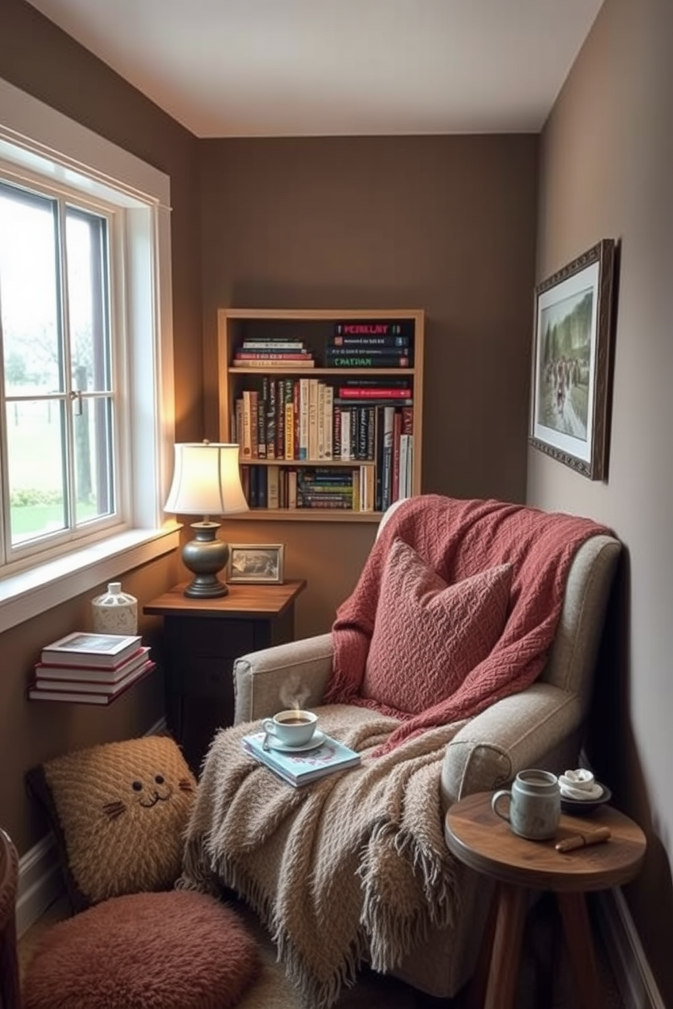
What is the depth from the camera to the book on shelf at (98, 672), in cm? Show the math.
Edge pixels: (35, 676), (146, 658)
Physical span across the line of sight ≈ 28.3 cm
Span in pixels = √((146 − 35)² + (676 − 658)²) = 112 px
Focal length ≈ 890 px
Distance = focal length × physical span ÷ span in pixels = 890 × 28.3 ÷ 112 = 224.9 cm
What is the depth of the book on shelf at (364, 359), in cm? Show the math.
Edge pixels: (326, 359), (412, 359)
Physical span across the line of sight ≈ 32.5 cm
Span in pixels = 412 − 326 = 86 px
Distance = focal length × physical span ÷ span in pixels = 890 × 32.5 ÷ 86 = 336.3 cm
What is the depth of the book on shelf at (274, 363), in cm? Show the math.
Edge pixels: (232, 365), (314, 363)
Physical span across the line of sight ≈ 30.7 cm
Span in pixels = √((314 − 232)² + (365 − 363)²) = 82 px
Distance = focal length × physical span ÷ span in pixels = 890 × 30.7 ÷ 82 = 333.2 cm
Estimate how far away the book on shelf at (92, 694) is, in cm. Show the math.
Edge pixels: (28, 692), (152, 670)
Physical span across the line of sight ≈ 31.5 cm
Span in pixels = √((152 − 28)² + (692 − 670)²) = 126 px
Distance = focal length × physical span ÷ span in pixels = 890 × 31.5 ÷ 126 = 222.5 cm
